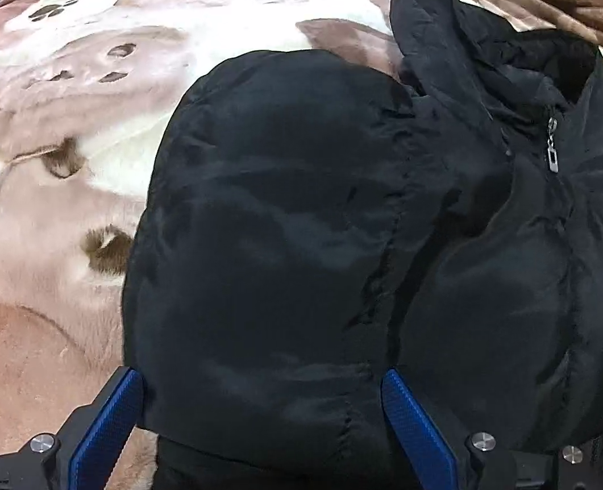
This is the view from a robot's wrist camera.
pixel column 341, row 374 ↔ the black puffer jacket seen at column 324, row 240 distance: 4.5 centimetres
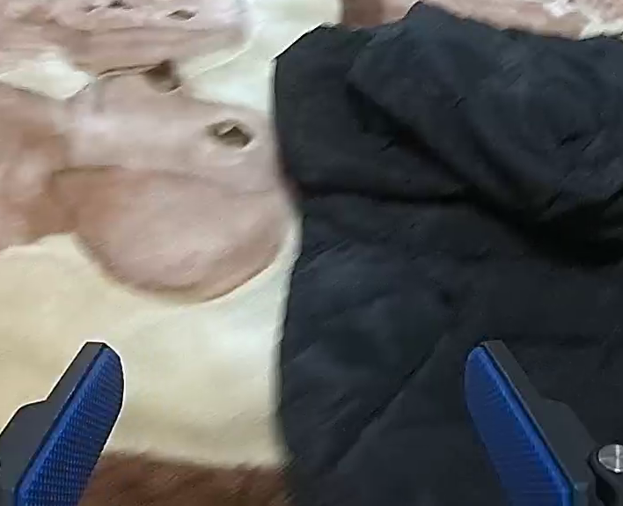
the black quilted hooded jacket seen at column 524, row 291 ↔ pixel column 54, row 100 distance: 44.1 centimetres
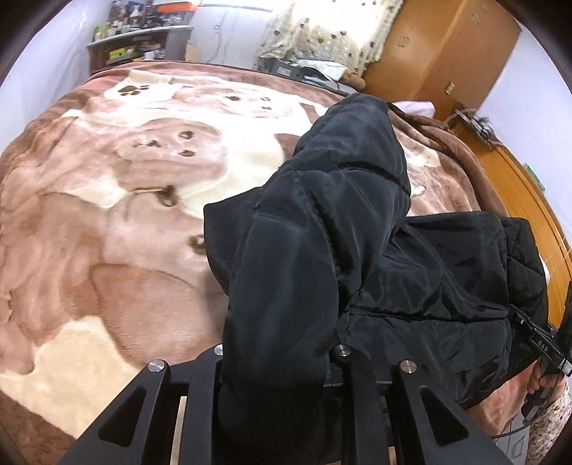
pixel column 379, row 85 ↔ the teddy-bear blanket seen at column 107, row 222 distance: 177.9 centimetres
